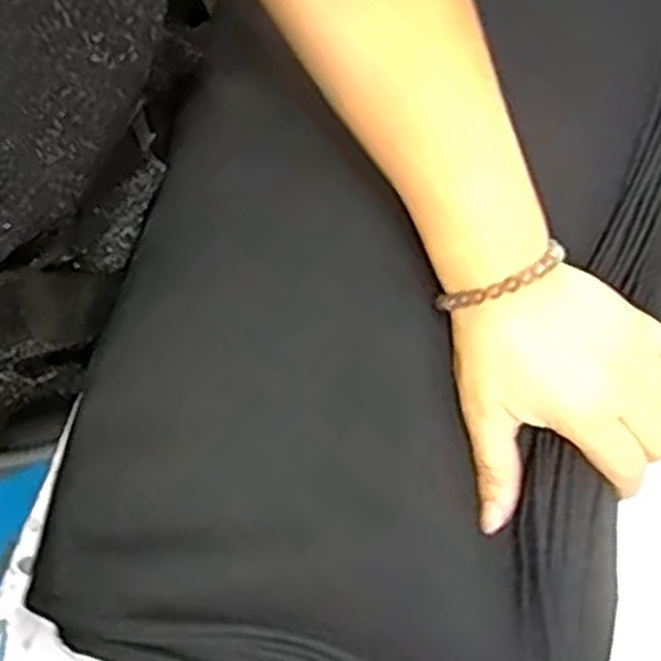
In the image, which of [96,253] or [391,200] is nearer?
[96,253]

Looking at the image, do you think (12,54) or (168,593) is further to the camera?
(168,593)

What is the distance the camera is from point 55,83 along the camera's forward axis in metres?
0.21

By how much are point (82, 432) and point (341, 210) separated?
0.18 metres

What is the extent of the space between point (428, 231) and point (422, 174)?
0.03m

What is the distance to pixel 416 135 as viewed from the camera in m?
0.40

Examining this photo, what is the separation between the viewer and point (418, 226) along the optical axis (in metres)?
0.43

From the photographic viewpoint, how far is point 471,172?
0.41 metres

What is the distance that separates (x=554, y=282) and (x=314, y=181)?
134 millimetres

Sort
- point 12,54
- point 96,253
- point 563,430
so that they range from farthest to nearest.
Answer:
point 563,430
point 96,253
point 12,54

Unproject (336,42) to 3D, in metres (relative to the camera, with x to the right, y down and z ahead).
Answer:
(0.003, -0.132, 0.382)

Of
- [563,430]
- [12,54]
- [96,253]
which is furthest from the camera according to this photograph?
[563,430]

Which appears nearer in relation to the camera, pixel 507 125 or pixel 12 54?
pixel 12 54

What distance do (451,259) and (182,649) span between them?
22.5 cm

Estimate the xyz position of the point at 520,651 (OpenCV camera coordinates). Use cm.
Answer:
(8.9, 15.0, 42.6)

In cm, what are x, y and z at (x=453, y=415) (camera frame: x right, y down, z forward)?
(6.4, 4.3, 45.7)

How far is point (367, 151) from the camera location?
42.2 centimetres

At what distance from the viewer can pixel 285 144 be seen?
44.8cm

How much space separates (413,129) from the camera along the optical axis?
402 millimetres

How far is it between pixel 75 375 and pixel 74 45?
0.30 metres

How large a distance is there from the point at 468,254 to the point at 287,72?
5.26 inches

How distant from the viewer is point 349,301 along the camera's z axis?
1.505 ft

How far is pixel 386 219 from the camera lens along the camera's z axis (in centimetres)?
44.6
